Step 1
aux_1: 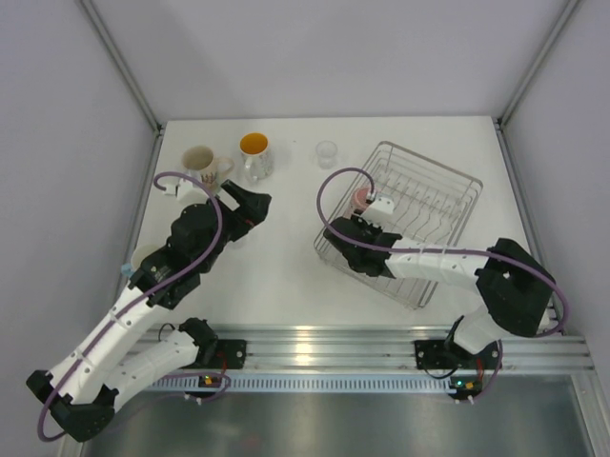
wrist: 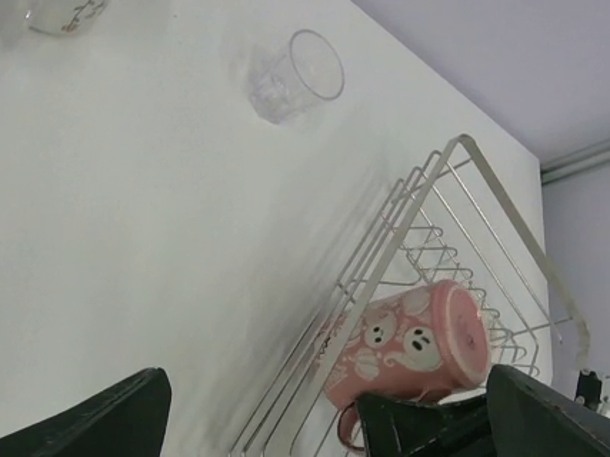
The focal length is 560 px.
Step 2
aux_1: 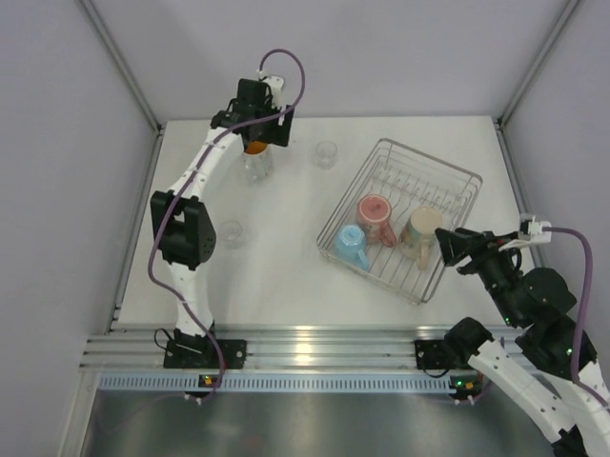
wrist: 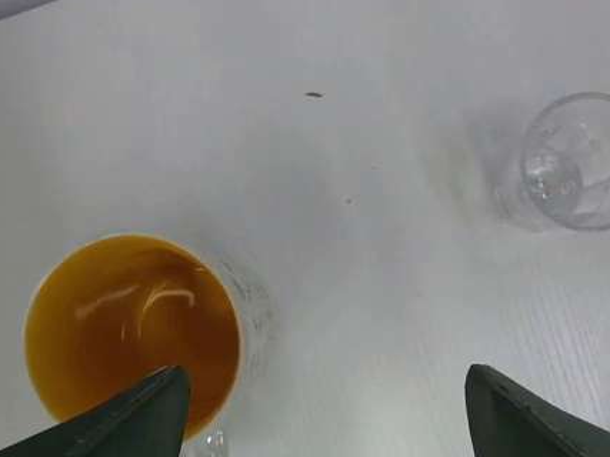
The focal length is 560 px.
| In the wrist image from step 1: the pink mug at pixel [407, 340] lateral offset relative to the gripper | right: 60 millimetres |
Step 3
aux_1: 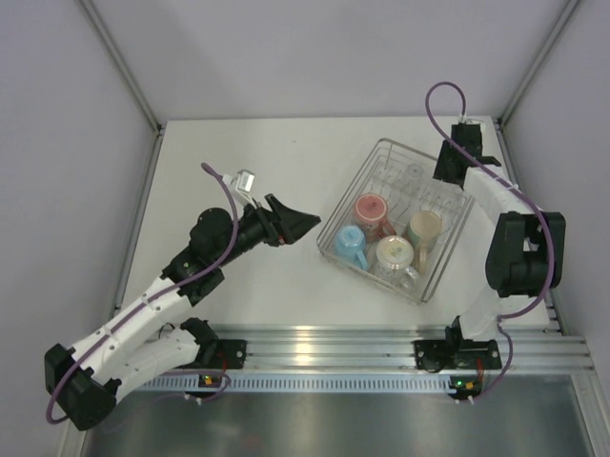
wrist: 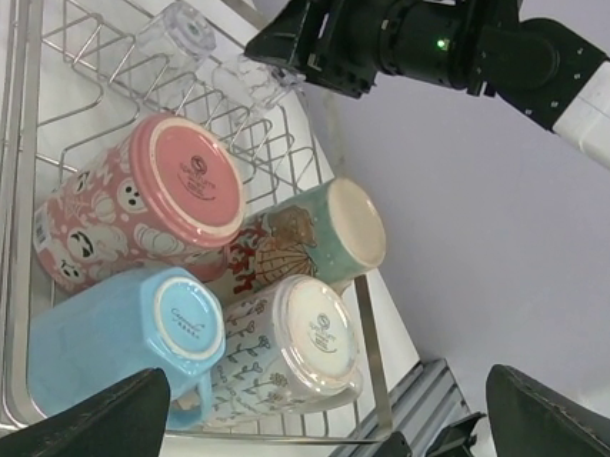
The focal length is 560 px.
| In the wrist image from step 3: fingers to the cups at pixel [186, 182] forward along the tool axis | 187 millimetres |
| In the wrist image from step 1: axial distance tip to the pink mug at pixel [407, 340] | 165 millimetres |
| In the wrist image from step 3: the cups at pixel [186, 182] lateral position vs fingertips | left: 83 millimetres |
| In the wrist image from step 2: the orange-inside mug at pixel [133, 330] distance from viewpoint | 318 millimetres |
